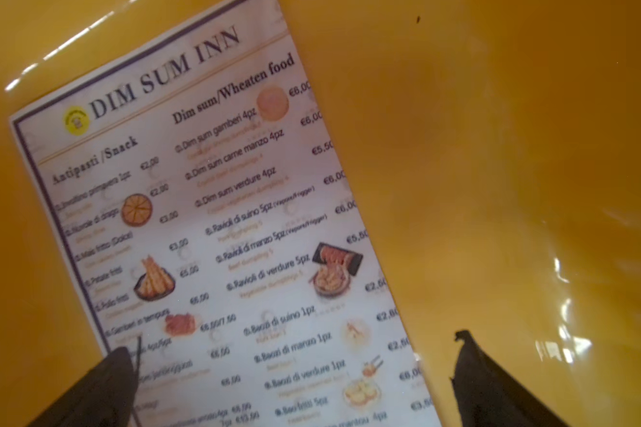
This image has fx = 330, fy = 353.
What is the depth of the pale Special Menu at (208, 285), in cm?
15.9
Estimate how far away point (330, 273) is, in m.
0.140
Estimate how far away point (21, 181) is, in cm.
15.7
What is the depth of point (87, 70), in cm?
14.7
